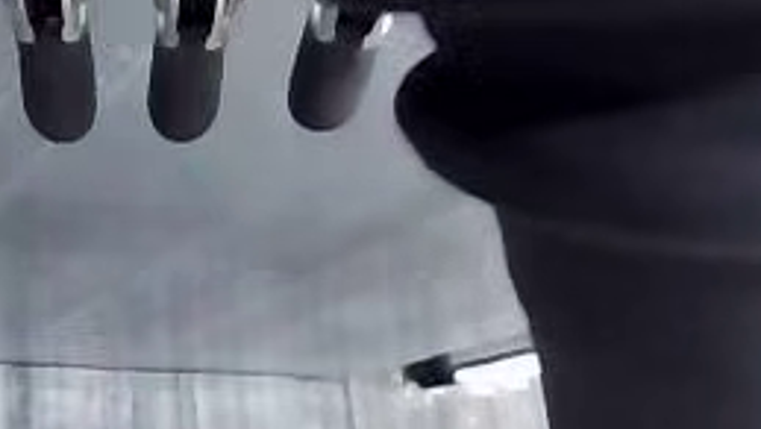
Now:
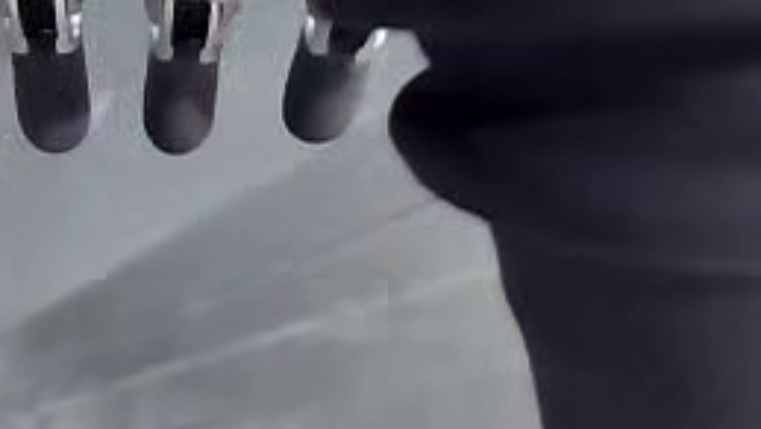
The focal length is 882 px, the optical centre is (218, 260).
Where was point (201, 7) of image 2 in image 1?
on the gripper
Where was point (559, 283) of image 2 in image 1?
on the gripper
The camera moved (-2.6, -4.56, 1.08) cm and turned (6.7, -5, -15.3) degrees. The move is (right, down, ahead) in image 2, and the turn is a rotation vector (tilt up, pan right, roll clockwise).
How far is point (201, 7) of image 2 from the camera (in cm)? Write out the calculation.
Same point in image 1: it moves with the camera, so can't triangulate
Depth ≈ 13.5 cm
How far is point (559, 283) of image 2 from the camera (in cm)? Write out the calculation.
Same point in image 1: it moves with the camera, so can't triangulate
Depth ≈ 6.9 cm
